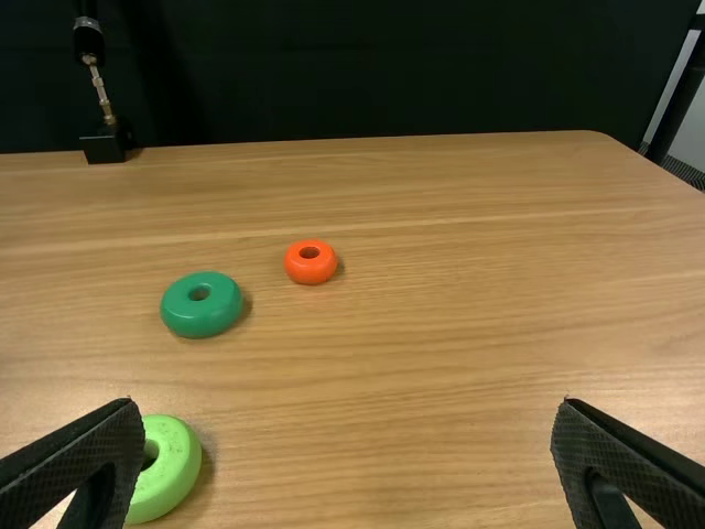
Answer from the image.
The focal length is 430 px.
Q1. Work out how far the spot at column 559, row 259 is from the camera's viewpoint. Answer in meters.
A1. 0.381m.

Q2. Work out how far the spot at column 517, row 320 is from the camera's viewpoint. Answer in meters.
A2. 0.320m.

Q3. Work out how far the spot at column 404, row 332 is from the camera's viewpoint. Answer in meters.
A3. 0.310m.

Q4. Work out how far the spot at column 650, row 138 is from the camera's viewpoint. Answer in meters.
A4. 0.785m.

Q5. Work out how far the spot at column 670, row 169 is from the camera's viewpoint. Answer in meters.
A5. 1.672m.

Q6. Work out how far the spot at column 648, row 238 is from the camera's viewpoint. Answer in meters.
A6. 0.409m.

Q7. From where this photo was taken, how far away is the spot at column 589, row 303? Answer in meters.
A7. 0.336m.

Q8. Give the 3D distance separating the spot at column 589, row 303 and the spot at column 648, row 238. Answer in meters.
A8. 0.135m.

